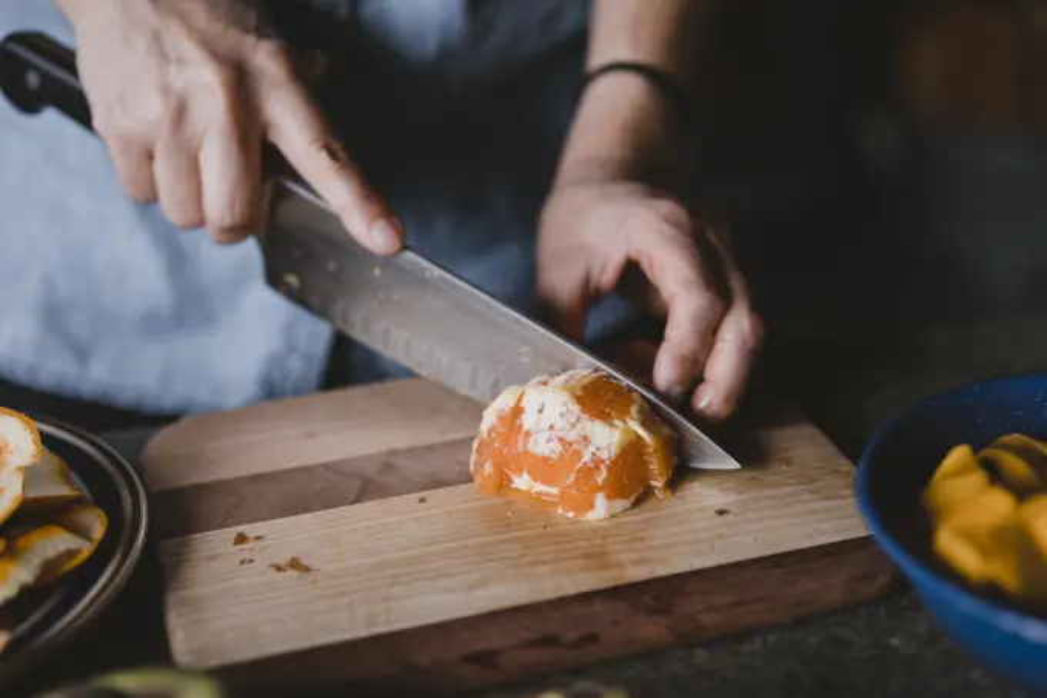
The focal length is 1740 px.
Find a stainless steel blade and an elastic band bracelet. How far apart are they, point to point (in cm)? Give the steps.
Stainless steel blade: at (428, 315), depth ≈ 66.3 cm
Elastic band bracelet: at (653, 79), depth ≈ 74.7 cm
Gap across the image ≈ 13.8 cm
Depth gap = 74.7 − 66.3 = 8.4 cm
Straight-line distance = √(gap across the image² + depth gap²) = √(13.8² + 8.4²) = 16.2 cm
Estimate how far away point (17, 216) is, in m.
0.730
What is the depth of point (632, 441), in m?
0.609
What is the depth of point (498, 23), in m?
0.746
